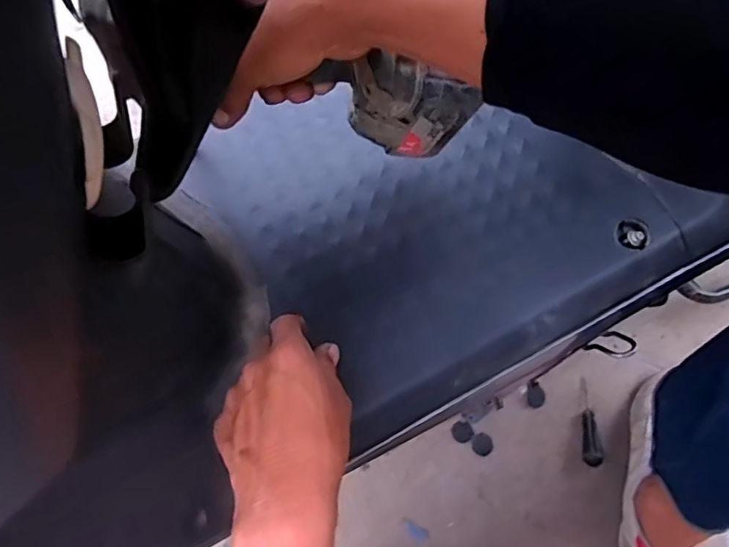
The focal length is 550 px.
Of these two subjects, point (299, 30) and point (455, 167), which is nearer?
point (299, 30)

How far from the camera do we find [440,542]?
72.7 cm

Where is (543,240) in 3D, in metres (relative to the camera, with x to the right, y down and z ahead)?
(0.162, -0.030, 0.495)

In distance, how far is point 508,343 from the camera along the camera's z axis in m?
0.471

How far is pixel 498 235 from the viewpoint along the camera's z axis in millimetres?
497

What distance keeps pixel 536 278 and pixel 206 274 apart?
0.282 m

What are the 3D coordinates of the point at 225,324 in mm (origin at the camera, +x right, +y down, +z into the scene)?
(-112, 41, 450)

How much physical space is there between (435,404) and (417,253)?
132mm

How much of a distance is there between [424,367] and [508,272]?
0.115m

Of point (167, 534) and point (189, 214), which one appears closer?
point (167, 534)

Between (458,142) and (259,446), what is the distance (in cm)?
33.9

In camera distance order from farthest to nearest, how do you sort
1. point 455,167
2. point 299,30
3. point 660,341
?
point 660,341
point 455,167
point 299,30

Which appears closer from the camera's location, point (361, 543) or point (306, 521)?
point (306, 521)

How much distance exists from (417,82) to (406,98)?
0.038 ft

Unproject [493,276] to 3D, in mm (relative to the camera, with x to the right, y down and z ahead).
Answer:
(115, 2, 487)

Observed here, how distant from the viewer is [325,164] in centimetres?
52.5

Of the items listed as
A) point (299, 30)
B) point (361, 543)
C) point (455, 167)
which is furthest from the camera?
point (361, 543)

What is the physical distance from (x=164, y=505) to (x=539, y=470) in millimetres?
561

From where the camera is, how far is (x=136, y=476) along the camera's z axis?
34.6 centimetres

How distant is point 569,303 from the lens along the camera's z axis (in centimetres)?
48.6

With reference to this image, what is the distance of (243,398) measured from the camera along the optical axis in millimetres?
354

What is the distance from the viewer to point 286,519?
0.296m

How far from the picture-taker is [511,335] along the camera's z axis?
1.548 ft
